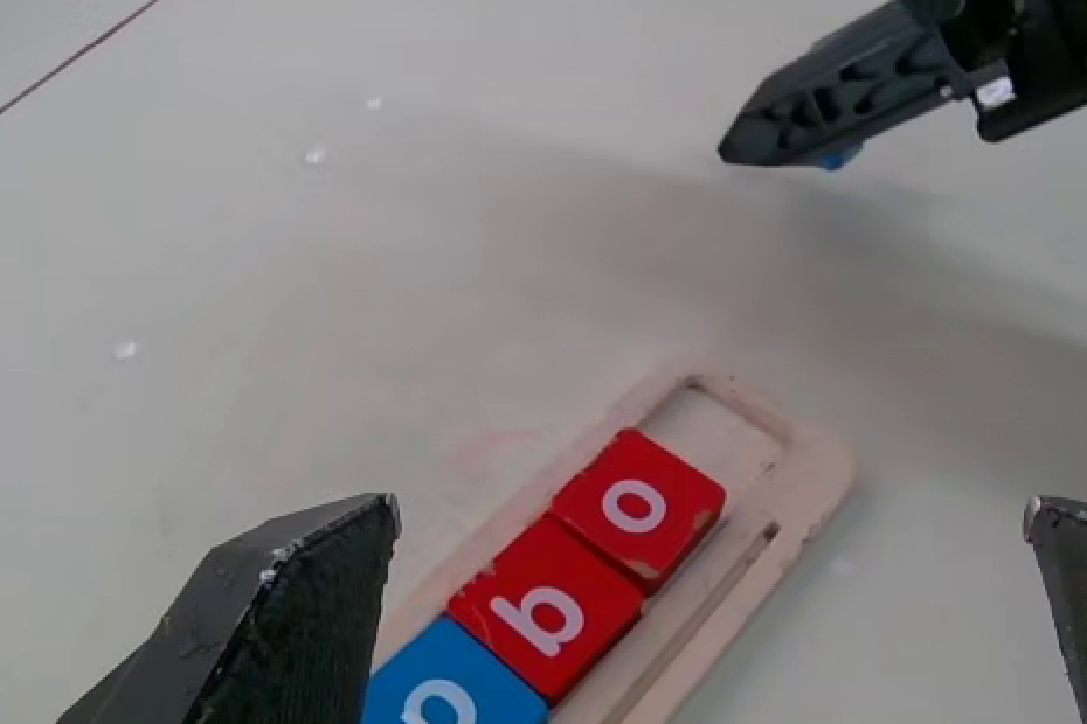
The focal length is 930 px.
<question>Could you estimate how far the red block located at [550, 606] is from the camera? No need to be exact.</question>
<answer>8 inches</answer>
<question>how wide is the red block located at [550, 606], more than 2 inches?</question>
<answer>No</answer>
